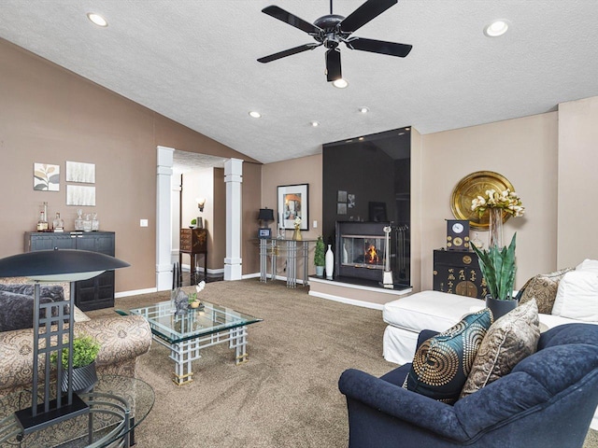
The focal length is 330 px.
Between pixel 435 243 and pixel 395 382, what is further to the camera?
pixel 435 243

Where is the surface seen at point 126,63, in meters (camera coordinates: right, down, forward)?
(-2.27, -2.11, 4.38)

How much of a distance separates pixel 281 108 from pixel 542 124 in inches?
132

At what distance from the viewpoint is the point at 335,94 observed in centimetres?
427

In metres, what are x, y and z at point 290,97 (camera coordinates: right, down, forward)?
(-0.12, -1.72, 4.51)

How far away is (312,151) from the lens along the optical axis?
6.38m

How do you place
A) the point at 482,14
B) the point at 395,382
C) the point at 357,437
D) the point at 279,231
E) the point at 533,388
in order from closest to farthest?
the point at 533,388 < the point at 357,437 < the point at 395,382 < the point at 482,14 < the point at 279,231

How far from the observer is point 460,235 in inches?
171

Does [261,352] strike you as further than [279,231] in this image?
No

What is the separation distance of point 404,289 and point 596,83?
3079mm

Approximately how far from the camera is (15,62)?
14.8 ft

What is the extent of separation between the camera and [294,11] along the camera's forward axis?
2.95 metres

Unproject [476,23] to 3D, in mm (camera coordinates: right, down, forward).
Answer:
(1498, -1696, 2818)

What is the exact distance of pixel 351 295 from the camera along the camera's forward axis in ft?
16.6

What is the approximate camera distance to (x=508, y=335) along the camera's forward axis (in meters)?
1.10

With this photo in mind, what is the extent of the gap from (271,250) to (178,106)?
3.28m

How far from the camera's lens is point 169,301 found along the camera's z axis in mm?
3494

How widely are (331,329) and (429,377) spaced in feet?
8.63

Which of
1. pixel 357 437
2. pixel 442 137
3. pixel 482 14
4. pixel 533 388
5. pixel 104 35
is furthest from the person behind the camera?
pixel 442 137

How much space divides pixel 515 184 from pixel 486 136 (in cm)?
74

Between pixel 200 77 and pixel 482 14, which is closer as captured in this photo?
pixel 482 14

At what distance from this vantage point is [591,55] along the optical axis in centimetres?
303

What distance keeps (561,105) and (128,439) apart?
16.4 ft
